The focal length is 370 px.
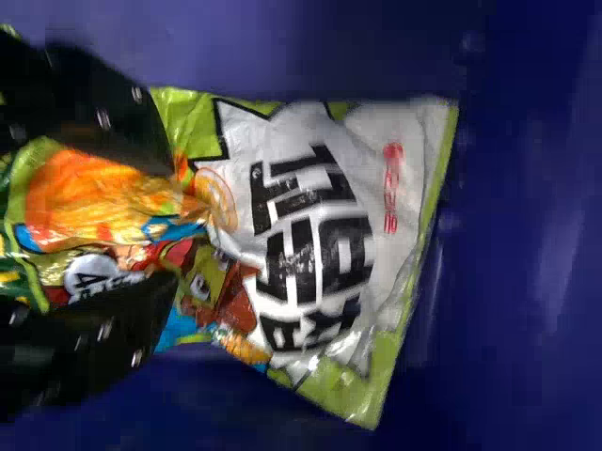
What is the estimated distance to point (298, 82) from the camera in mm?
201

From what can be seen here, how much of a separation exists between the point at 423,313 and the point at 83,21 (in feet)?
0.810

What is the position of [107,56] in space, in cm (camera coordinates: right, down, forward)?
(-10.3, -8.7, 19.2)

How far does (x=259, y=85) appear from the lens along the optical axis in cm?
20.0

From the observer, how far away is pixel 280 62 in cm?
19.8

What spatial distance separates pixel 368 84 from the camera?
0.204m

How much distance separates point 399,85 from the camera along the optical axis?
0.673ft

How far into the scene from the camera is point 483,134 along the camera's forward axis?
19.0 centimetres

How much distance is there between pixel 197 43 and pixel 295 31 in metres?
0.052

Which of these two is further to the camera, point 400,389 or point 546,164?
point 400,389

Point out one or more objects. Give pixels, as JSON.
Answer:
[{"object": "green-and-white snack bag", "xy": [320, 236]}]

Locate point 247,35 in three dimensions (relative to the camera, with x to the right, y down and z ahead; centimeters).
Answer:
(-3.0, -10.0, 19.4)

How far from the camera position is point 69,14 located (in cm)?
18.6

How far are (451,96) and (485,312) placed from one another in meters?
0.119

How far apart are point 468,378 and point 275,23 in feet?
0.695

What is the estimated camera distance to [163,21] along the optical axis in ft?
0.624
